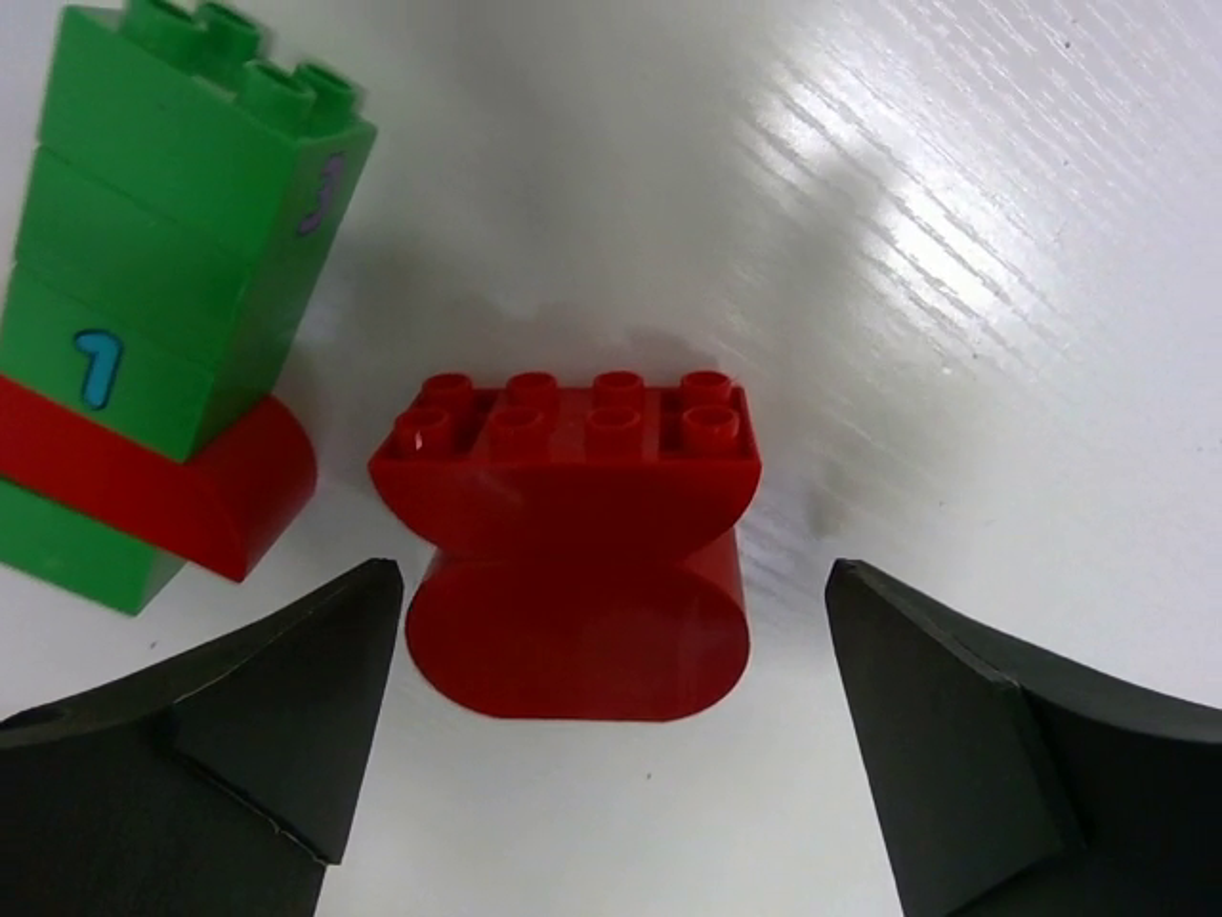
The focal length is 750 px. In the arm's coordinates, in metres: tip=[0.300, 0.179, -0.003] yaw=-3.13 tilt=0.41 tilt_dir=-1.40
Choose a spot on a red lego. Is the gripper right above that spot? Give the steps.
Red lego: at (218, 507)
Where the gripper would land: (610, 576)
Offset right in the image ~ -0.066 m
Offset up in the image ~ 0.024 m
Image right, in the arm's axes = (cos(yaw), sin(yaw)) = (cos(-3.13), sin(-3.13)) = (-1.000, -0.012)
Image up, in the arm's axes = (-sin(yaw), cos(yaw)) = (0.012, -1.000)
Move = offset right * image right + offset up * image up = -0.066 * (-1.000, -0.012) + 0.024 * (0.012, -1.000) = (0.066, -0.023) m
New position = tip + move = (0.300, 0.179) + (0.066, -0.023) = (0.366, 0.156) m
Length of the move = sqrt(0.066**2 + (-0.023)**2) = 0.070 m
Lined up (within 0.02 m)? 0.070 >= 0.02, so no
